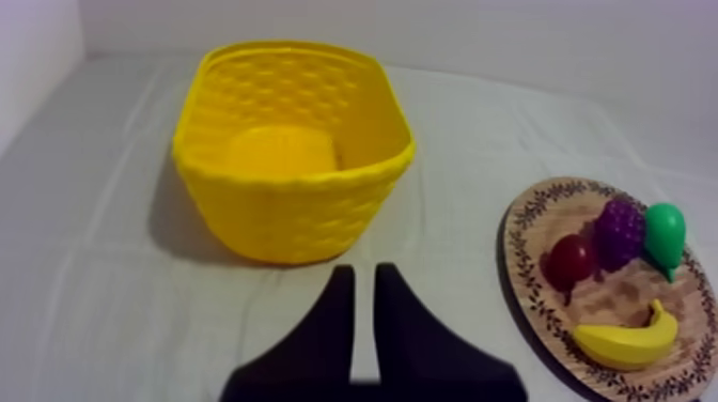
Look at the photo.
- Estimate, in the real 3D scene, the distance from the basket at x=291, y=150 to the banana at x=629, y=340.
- 407 mm
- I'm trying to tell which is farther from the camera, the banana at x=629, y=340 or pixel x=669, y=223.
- pixel x=669, y=223
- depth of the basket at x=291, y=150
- 469 mm
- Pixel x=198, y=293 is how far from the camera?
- 335 mm
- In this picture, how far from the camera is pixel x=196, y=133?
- 363 mm
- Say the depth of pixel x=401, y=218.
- 439 mm
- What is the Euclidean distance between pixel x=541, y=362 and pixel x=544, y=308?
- 55 mm
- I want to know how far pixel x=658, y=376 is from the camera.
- 299 mm
